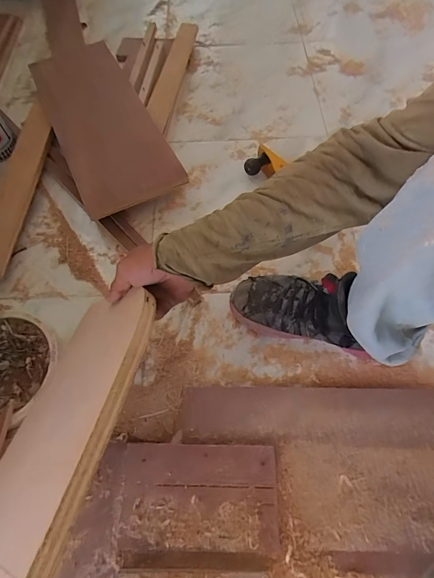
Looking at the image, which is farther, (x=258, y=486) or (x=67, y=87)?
(x=67, y=87)

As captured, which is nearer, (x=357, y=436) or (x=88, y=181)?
(x=357, y=436)

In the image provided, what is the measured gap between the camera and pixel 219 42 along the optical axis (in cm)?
93.7

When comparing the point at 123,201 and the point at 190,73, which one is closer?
the point at 123,201

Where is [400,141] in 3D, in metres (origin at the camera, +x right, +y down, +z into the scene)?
(0.172, -0.139, 0.322)

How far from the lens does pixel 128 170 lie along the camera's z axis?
0.695 m

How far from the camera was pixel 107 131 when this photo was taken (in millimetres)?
752

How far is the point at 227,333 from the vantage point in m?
0.600

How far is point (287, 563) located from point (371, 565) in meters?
0.106

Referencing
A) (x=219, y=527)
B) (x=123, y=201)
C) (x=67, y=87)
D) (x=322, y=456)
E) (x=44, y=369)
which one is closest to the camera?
(x=219, y=527)

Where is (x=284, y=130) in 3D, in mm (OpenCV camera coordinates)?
(161, -377, 812)

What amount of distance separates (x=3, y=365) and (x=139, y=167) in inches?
17.39

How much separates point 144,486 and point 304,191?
16.84 inches

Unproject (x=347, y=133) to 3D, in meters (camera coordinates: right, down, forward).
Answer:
(0.137, -0.164, 0.359)

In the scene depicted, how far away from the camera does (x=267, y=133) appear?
2.647ft

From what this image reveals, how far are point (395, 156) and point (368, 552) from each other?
0.476 m

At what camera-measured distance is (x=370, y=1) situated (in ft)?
3.344

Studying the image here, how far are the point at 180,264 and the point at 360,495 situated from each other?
1.296 feet

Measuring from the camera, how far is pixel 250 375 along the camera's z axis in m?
0.567

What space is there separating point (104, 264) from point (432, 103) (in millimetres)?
556

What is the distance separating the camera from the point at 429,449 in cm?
49.4

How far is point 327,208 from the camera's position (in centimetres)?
37.2

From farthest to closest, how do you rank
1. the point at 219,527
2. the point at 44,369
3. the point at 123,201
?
the point at 123,201 → the point at 44,369 → the point at 219,527
